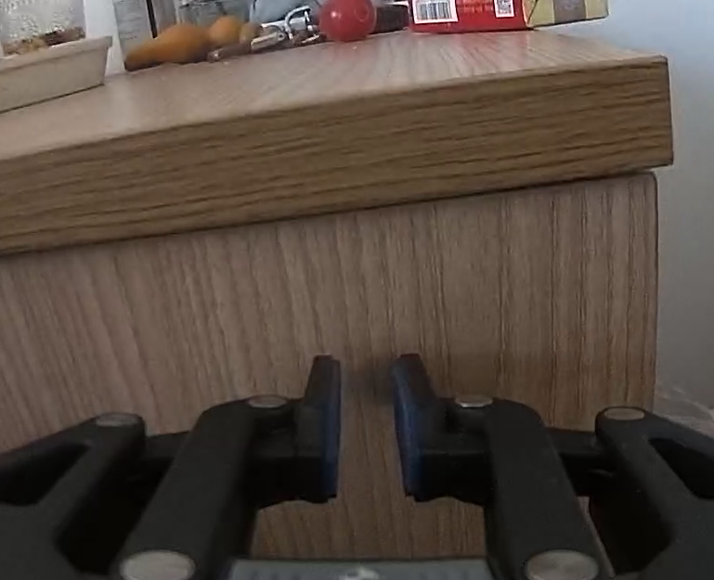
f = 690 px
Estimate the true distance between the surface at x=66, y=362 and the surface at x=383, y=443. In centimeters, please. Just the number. 8.5
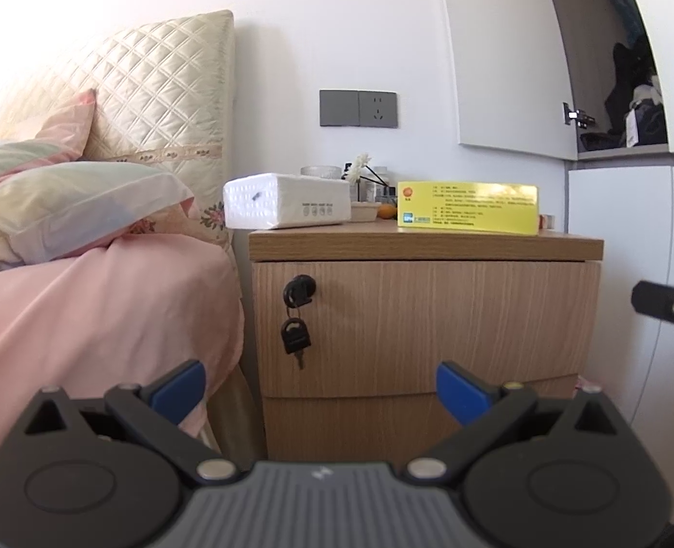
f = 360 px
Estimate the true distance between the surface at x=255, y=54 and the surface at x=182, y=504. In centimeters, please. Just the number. 83.8
